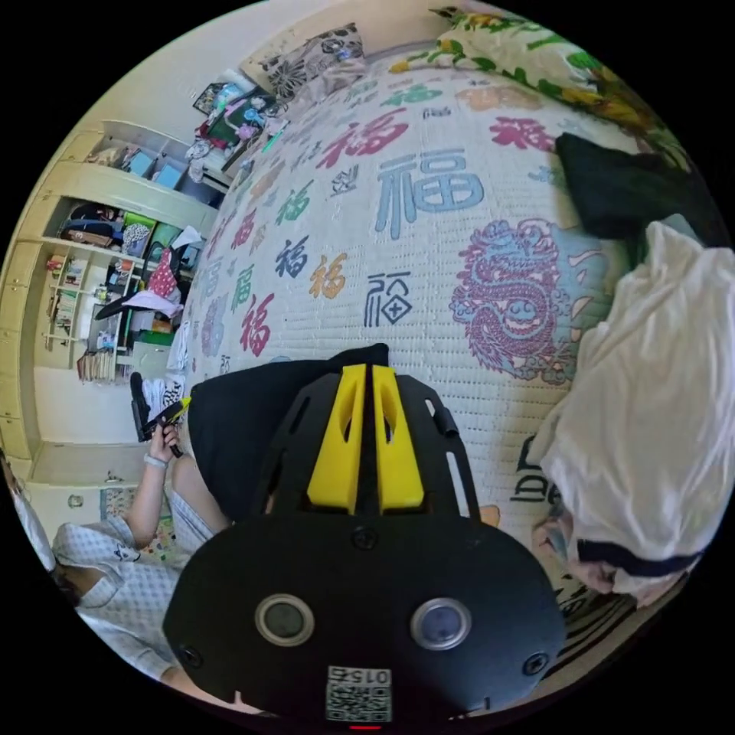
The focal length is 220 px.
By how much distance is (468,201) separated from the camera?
0.536 ft

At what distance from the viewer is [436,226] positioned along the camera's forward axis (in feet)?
0.593

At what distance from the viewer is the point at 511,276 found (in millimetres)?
148

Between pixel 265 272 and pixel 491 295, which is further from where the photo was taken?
pixel 265 272

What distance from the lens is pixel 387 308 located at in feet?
0.664

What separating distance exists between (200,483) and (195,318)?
1.626 feet

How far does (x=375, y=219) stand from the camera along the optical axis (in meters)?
0.216

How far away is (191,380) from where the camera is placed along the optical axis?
1.684 ft

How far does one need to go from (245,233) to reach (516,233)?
55.4 cm

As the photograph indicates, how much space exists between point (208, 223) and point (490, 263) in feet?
8.373

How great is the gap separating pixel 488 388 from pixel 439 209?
18.5cm

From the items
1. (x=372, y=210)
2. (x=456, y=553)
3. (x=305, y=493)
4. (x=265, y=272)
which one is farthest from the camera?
(x=265, y=272)

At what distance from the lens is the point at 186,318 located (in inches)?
24.22

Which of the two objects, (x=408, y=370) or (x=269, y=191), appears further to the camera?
(x=269, y=191)

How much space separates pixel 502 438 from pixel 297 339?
24.8 cm

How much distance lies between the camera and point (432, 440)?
0.251 feet

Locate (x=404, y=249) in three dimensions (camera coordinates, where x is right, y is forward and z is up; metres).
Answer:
(0.036, 0.196, 0.126)

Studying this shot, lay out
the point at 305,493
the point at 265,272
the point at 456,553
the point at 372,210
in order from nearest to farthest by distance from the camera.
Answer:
the point at 456,553
the point at 305,493
the point at 372,210
the point at 265,272

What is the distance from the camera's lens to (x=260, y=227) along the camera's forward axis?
0.366 meters

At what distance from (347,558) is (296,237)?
1.222ft

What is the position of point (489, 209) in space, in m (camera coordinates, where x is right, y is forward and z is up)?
(0.118, 0.154, 0.161)

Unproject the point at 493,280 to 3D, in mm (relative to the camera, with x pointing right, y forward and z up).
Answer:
(106, 155, 79)

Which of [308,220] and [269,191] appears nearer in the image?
[308,220]
